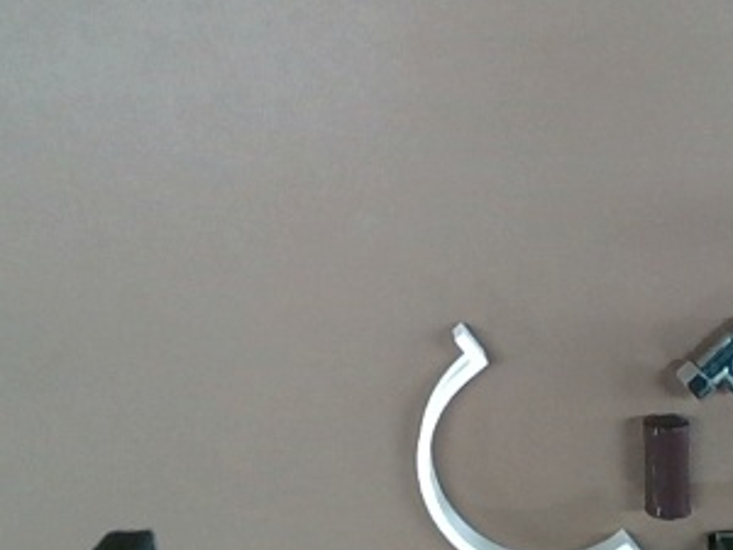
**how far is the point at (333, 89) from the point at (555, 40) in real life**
approx. 5.6 inches

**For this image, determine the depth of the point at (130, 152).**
approx. 24.4 inches

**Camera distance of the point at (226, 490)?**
approx. 25.6 inches

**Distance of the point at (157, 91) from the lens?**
approx. 24.1 inches

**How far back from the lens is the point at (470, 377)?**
approx. 23.3 inches

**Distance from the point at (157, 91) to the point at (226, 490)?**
approx. 10.3 inches

